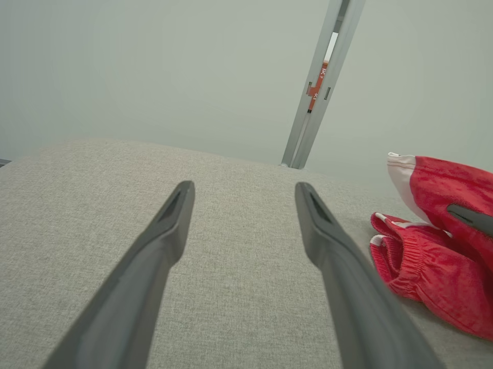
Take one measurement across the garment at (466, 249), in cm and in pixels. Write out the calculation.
True size ≈ 14.9 cm
Edge pixels: (446, 320), (490, 173)
Size in the image = √((490 - 446)² + (320 - 173)²) = 153 px
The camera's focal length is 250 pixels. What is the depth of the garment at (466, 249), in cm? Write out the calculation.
Distance = focal length · true size / size in the image = 250 · 14.9 / 153 = 24.3 cm
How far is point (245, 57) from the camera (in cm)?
68.0
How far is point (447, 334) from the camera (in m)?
0.229
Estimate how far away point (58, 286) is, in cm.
20.2
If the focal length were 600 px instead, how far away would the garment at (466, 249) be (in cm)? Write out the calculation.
Distance = focal length · true size / size in the image = 600 · 14.9 / 153 = 58.4 cm
